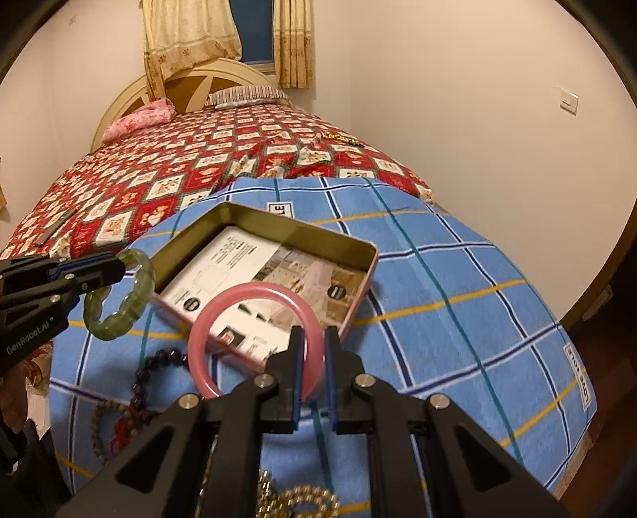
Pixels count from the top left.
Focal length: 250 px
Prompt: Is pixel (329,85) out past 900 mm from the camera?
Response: yep

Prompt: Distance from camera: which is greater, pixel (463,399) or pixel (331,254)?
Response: pixel (331,254)

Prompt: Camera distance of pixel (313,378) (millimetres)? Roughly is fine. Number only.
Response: 105

